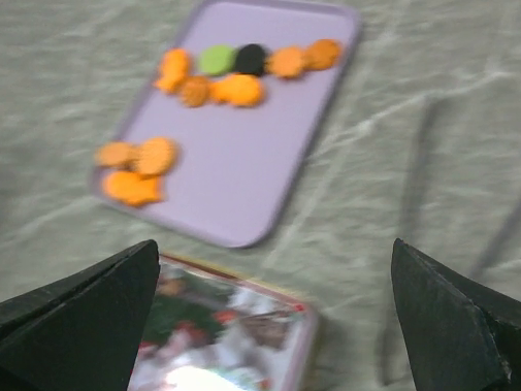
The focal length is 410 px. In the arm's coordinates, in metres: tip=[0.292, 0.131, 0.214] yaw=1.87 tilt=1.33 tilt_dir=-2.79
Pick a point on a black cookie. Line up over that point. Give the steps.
Black cookie: at (252, 55)
Where the gripper would land: (340, 332)
Error right in the image ≈ -0.081 m
Error up in the image ≈ 0.300 m
Image right, in the arm's axes = (cos(yaw), sin(yaw)) = (cos(1.87), sin(1.87)) = (-0.295, 0.956)
Image up, in the arm's axes = (-sin(yaw), cos(yaw)) = (-0.956, -0.295)
Move = error right × image right + error up × image up = -0.081 × (-0.295, 0.956) + 0.300 × (-0.956, -0.295) = (-0.263, -0.166) m
Target = tip + move = (0.292, 0.131) + (-0.263, -0.166) = (0.029, -0.035) m
Length of the move = √((-0.263)² + (-0.166)²) = 0.311 m
Lined up before moving (within 0.02 m)? 0.311 ≥ 0.02, so no
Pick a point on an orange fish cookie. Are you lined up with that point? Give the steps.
Orange fish cookie: at (158, 153)
Where the gripper would land: (340, 332)
Error right in the image ≈ -0.182 m
Error up in the image ≈ 0.186 m
Image right, in the arm's axes = (cos(yaw), sin(yaw)) = (cos(1.87), sin(1.87)) = (-0.295, 0.956)
Image up, in the arm's axes = (-sin(yaw), cos(yaw)) = (-0.956, -0.295)
Move = error right × image right + error up × image up = -0.182 × (-0.295, 0.956) + 0.186 × (-0.956, -0.295) = (-0.124, -0.229) m
Target = tip + move = (0.292, 0.131) + (-0.124, -0.229) = (0.168, -0.098) m
Length of the move = √((-0.124)² + (-0.229)²) = 0.260 m
Lined up (within 0.02 m)? 0.260 ≥ 0.02, so no
